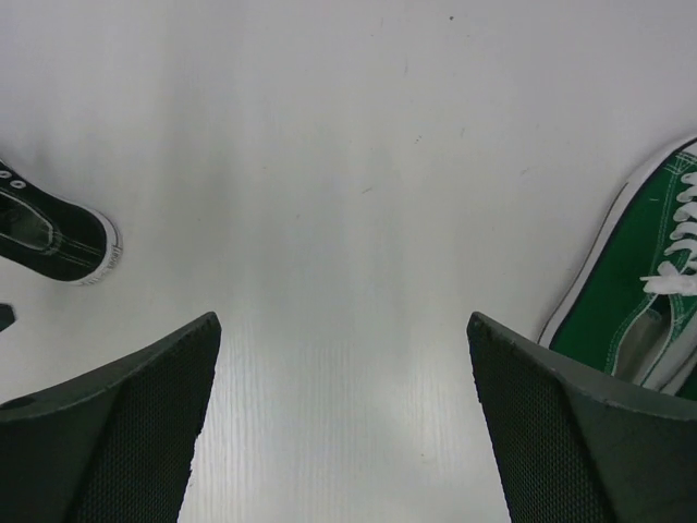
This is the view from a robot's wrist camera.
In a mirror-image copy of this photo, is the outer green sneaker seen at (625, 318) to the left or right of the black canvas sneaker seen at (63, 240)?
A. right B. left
B
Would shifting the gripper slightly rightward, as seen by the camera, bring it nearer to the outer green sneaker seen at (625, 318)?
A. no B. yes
B
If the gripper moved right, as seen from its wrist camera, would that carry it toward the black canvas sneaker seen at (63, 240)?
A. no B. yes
A
